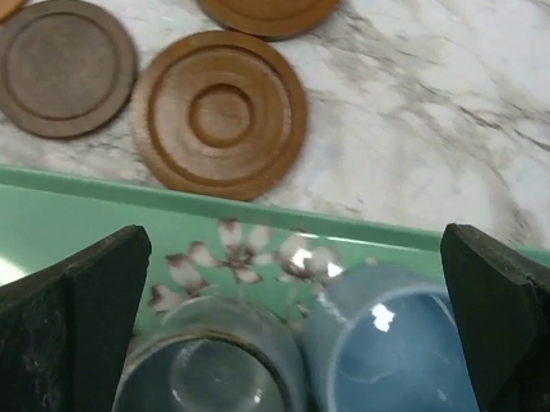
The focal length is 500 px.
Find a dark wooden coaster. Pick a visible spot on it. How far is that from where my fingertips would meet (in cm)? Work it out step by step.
Where the fingertips would meet: pixel (294, 233), depth ≈ 14.9 cm
Dark wooden coaster: pixel (61, 73), depth ≈ 30.8 cm
Ahead = object depth - fingertip depth = 30.8 - 14.9 = 15.9 cm
Right of the fingertips ≈ -15.1 cm
Down from the fingertips ≈ -7.9 cm
Distance = sqrt(ahead^2 + right^2 + down^2) = sqrt(15.9^2 + (-15.1)^2 + (-7.9)^2) = 23.3 cm
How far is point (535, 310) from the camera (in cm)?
8.9
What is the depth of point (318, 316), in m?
0.278
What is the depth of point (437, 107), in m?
0.337
